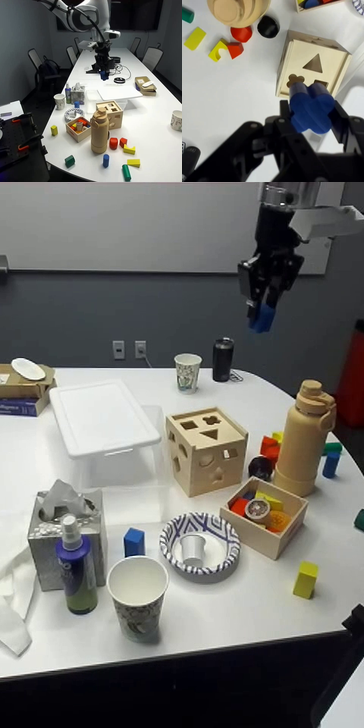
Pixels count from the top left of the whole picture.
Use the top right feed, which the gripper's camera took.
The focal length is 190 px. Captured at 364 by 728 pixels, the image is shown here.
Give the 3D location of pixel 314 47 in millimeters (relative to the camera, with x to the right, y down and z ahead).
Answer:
(90, -93, 401)

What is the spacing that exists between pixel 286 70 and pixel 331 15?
206 mm

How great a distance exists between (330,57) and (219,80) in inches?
13.78

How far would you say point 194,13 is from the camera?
19.74 inches

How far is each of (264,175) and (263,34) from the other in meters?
0.598

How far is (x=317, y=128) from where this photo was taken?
0.155 meters

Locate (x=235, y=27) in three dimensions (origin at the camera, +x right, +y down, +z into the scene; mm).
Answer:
(-57, -97, 283)

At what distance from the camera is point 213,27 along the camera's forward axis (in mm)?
516

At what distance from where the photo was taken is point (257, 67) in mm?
564

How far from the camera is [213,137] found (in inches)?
27.78

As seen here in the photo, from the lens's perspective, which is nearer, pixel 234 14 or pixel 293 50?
pixel 234 14

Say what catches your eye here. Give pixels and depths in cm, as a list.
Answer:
- dark blue clover-shaped block [312,108]: 15.5 cm
- shape sorter box [330,57]: 41.1 cm

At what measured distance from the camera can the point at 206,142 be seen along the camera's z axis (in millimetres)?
720

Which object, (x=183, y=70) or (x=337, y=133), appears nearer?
(x=337, y=133)

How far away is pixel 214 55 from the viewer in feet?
1.714

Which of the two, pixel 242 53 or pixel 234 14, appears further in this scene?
pixel 242 53

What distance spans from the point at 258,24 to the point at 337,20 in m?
0.210

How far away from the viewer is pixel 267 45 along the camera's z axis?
1.749ft
